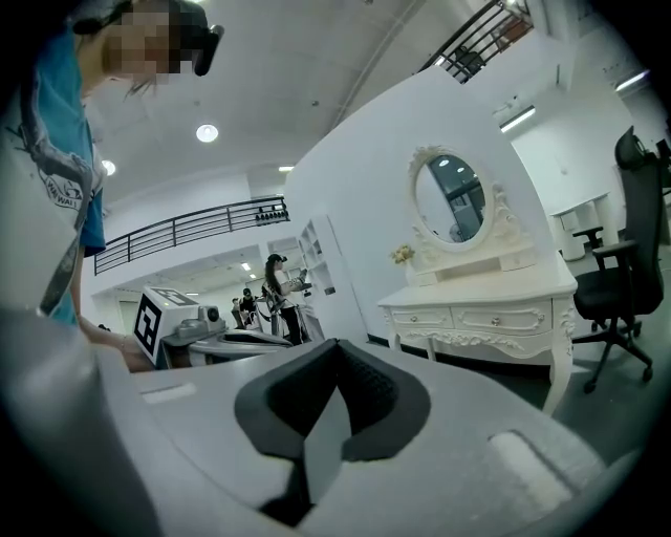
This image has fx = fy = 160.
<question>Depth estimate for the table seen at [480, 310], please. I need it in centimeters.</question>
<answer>45.9 centimeters or so.</answer>
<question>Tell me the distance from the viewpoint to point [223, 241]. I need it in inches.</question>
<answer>129.8 inches or so.</answer>
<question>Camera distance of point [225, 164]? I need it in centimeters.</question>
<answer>Somewhere near 347.0 centimeters.</answer>
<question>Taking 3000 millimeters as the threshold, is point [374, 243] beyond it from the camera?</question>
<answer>no</answer>
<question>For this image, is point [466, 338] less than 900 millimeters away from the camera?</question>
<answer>yes</answer>
